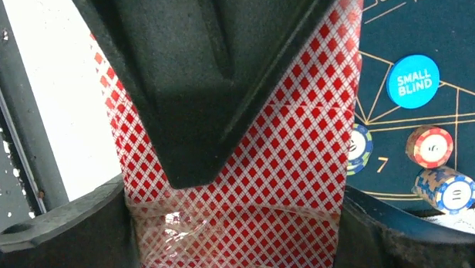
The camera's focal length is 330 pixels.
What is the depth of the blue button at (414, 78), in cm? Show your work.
Actual size ~ 5.1 cm
Edges: (401, 106), (426, 55)
Apparent size = sqrt((426 - 401)**2 + (106 - 55)**2) = 57 px
Depth = focal length * actual size / apparent size = 330 * 5.1 / 57 = 29.5 cm
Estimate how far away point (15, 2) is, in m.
0.272
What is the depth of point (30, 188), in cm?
31.5
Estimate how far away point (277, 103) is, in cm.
8.4
